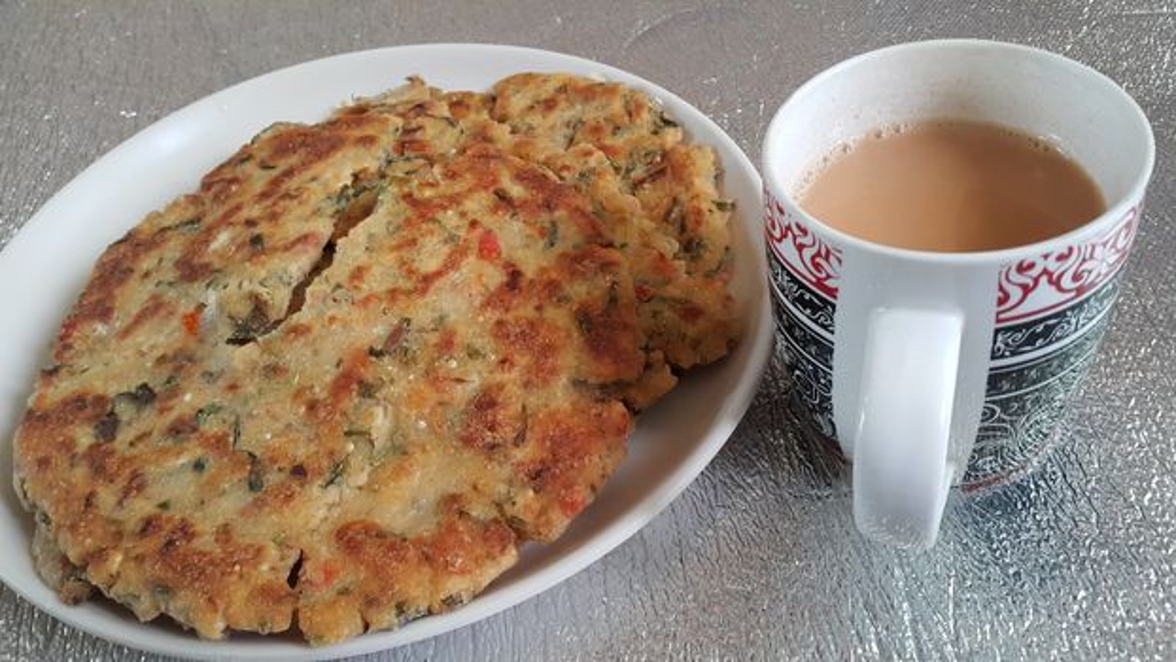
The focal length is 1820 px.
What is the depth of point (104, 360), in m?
0.481
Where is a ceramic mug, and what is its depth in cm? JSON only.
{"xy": [948, 313], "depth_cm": 39.3}
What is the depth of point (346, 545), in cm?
42.6
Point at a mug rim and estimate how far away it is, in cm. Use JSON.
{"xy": [959, 256], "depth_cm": 38.4}
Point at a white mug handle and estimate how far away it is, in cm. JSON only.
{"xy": [904, 424], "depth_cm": 38.1}
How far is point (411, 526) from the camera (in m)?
0.429
